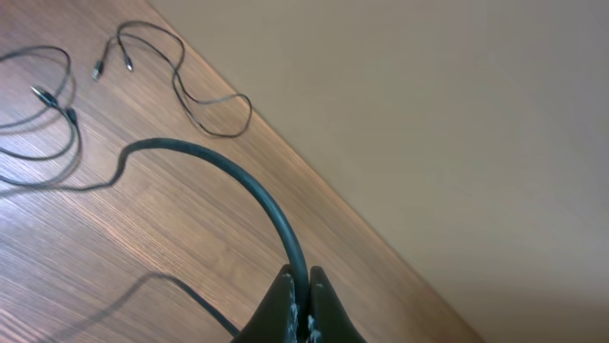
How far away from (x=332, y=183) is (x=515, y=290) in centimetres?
52.3

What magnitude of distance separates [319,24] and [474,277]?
711 millimetres

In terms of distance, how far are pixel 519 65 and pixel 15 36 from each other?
0.728 m

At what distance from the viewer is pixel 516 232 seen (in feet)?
2.086

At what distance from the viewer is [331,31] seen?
0.514 meters

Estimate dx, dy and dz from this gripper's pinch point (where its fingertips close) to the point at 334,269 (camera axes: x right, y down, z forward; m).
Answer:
(0.065, 0.178, 0.581)

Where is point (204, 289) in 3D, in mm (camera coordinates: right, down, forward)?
(-160, 185, 487)

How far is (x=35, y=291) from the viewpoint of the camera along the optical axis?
1.196 ft

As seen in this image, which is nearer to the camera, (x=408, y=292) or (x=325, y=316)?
(x=325, y=316)

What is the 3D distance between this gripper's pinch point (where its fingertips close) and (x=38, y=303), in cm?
43.0

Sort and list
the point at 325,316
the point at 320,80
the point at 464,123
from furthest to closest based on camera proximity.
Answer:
the point at 320,80 > the point at 464,123 > the point at 325,316

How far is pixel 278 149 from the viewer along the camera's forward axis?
695 millimetres

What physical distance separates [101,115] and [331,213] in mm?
495

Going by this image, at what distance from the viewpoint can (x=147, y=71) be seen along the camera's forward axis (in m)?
0.557

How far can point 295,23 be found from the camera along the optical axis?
52.9 centimetres

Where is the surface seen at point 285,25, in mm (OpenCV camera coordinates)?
(-33, -257, 538)

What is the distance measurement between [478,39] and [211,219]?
502mm

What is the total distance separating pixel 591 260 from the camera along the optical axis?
0.610 metres

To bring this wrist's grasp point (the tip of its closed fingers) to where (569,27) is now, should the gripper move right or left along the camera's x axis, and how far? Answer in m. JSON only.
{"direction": "right", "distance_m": 0.338}

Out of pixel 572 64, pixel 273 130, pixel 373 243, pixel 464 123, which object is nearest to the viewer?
pixel 572 64

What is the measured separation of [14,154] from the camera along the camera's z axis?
39.6cm

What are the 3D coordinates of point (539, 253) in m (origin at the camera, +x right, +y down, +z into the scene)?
(0.498, 0.174, 0.650)

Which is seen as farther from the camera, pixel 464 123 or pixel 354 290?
pixel 354 290

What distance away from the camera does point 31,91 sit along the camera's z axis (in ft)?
1.421

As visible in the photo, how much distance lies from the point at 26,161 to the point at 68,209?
80 millimetres

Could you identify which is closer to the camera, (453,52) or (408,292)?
(453,52)

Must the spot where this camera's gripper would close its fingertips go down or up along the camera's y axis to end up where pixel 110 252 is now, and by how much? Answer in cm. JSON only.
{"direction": "down", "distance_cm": 7.8}
